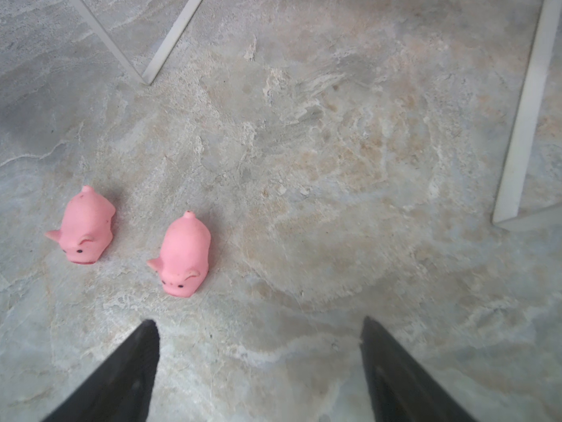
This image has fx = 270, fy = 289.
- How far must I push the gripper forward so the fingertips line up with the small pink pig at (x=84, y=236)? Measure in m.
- Looks like 0.08m.
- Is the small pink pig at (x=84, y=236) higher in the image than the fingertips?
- Yes.
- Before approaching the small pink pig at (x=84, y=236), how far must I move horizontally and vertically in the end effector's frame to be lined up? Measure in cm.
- To center the small pink pig at (x=84, y=236) on the tool axis, the gripper moves 11cm to the left and 2cm down.
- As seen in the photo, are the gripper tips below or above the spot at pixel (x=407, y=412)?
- In the photo, the gripper tips are above the spot at pixel (x=407, y=412).
